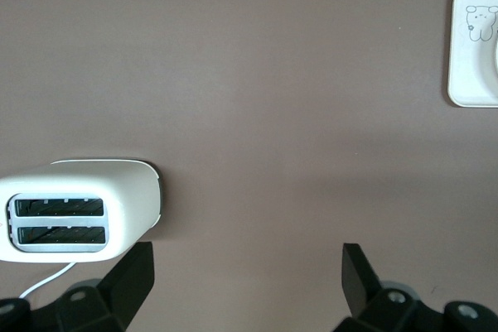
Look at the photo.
Prompt: is the gripper right of the toaster at [79, 209]
True or false?
Response: True

Prompt: i need the depth for the toaster at [79, 209]
In centimetres, please.
Response: Roughly 49.4 centimeters

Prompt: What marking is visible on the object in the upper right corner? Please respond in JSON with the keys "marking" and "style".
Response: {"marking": "cartoon animal", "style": "line drawing"}

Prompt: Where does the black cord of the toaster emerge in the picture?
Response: The cord is white, at lower left.

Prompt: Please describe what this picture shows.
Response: A white two-slot toaster lies on a plain greyish-brown surface at the left, with part of a white tray-like object at the upper right and two black gripper fingers along the lower edge.

